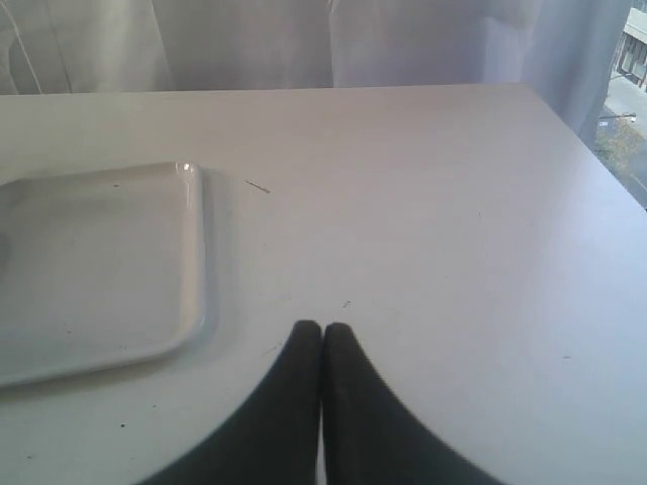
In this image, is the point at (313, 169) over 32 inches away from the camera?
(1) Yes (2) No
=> (2)
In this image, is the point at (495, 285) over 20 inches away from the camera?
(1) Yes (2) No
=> (2)
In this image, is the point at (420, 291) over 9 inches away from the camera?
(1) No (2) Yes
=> (2)
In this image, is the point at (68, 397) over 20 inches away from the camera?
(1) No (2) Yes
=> (1)
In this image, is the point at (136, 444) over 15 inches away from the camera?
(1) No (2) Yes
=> (1)
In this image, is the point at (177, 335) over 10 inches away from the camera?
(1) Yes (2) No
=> (1)
